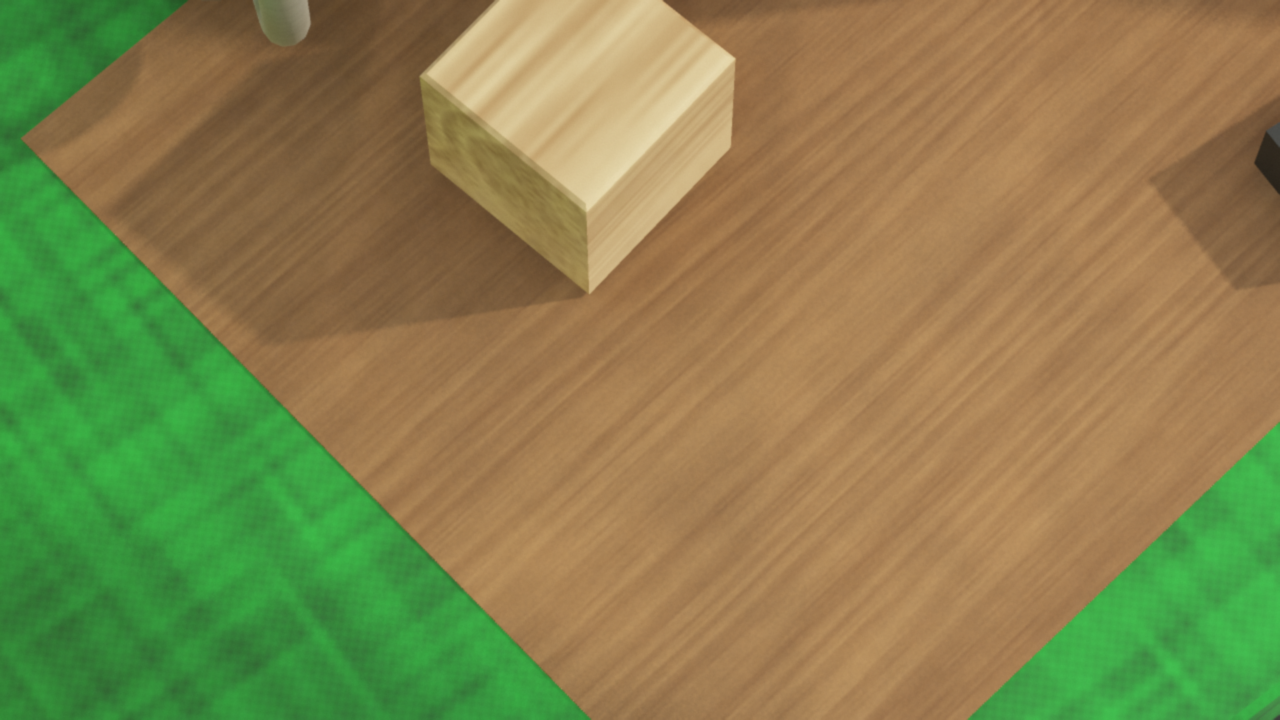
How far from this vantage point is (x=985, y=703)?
756mm

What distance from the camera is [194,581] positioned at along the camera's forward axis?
0.77 meters

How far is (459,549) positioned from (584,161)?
0.280 ft

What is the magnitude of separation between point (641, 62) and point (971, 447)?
106 mm

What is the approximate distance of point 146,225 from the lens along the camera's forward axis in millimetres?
794

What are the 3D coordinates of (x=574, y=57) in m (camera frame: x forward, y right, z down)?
(0.758, -0.013, -0.062)

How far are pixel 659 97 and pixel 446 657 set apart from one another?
0.401 ft

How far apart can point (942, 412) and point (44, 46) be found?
21.1 cm

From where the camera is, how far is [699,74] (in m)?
0.76

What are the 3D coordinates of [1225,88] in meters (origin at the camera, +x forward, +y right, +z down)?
(0.806, 0.127, -0.059)

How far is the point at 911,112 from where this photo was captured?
0.80 metres

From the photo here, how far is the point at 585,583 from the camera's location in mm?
765

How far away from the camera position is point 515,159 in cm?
75.3

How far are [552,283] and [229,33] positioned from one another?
9.2 cm

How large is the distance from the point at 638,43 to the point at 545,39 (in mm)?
19

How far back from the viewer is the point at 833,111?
2.637ft

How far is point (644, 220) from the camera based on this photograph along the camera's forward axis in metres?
0.78

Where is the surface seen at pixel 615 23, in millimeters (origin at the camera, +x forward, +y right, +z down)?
(761, -5, -69)
